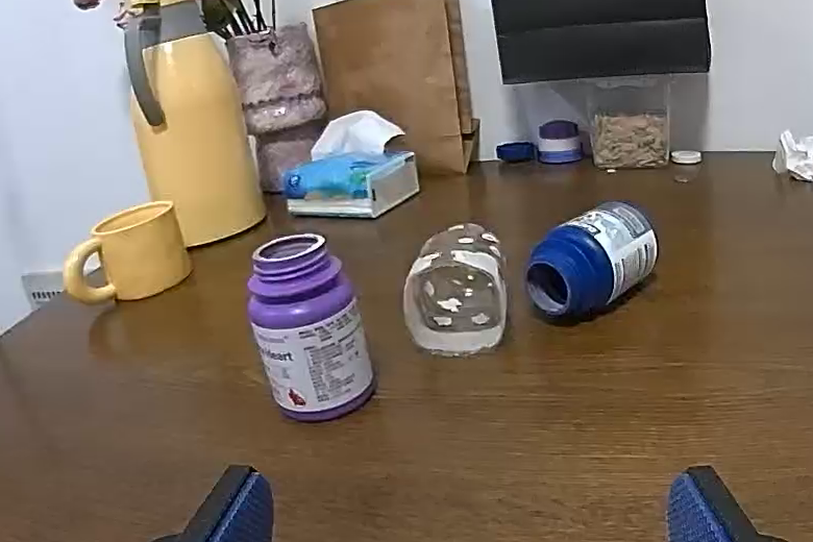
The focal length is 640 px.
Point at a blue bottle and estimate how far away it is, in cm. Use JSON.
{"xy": [593, 261], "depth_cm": 41.1}
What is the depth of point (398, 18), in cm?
79.9
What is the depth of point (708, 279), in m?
0.473
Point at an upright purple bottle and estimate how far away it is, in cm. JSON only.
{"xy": [312, 328], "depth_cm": 33.9}
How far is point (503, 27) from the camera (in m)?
0.723
